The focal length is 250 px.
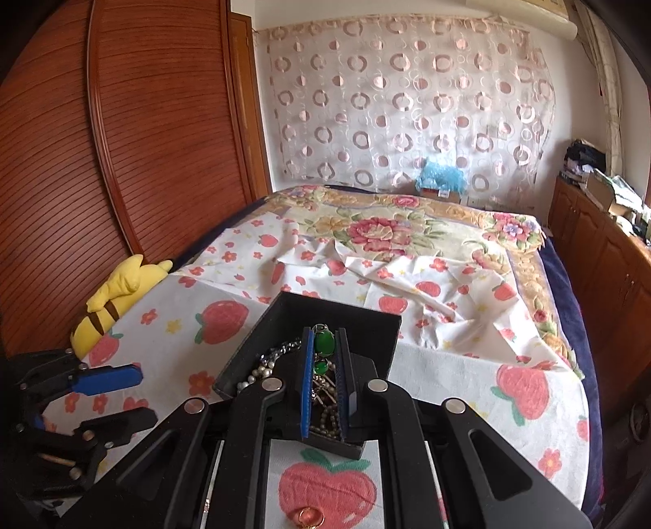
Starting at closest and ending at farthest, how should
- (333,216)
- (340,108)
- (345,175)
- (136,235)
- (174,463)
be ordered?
(174,463), (136,235), (333,216), (340,108), (345,175)

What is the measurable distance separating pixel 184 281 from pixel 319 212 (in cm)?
87.9

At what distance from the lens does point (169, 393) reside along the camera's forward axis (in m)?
0.225

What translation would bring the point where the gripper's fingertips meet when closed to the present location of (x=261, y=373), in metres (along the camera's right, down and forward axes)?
(-0.061, 0.057, 0.088)

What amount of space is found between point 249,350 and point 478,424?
0.663 ft

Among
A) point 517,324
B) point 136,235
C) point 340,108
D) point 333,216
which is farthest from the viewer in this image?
point 340,108

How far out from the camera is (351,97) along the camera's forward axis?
1558 mm

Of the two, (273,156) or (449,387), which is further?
(273,156)

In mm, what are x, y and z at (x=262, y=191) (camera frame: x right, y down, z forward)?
(-569, -766, 2174)

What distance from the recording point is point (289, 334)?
10.72 inches

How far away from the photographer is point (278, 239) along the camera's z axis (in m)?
0.977

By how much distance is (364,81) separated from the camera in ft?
4.735

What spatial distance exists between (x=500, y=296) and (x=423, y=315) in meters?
0.235

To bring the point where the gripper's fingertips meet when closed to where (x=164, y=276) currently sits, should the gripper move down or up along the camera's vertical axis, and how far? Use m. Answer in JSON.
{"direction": "up", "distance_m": 0.031}

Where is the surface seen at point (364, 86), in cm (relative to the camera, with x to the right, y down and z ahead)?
(29.7, -139.6, 146.9)

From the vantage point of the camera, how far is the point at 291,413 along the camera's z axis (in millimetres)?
71

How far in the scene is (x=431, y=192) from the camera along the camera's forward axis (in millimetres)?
1597

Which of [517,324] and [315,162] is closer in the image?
[517,324]

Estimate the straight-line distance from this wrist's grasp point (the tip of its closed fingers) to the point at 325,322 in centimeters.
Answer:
12.3

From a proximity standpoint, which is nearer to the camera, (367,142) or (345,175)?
(367,142)

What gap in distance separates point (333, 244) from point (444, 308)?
477mm

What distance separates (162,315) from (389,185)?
75.64 inches

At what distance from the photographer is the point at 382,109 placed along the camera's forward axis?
5.055ft

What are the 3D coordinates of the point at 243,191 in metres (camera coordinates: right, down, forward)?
(-0.433, -0.443, 1.250)

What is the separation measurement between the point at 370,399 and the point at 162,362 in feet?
0.981

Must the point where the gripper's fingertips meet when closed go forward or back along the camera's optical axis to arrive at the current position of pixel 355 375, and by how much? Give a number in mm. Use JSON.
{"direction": "back", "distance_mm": 41}

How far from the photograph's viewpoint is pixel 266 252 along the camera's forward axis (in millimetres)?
904
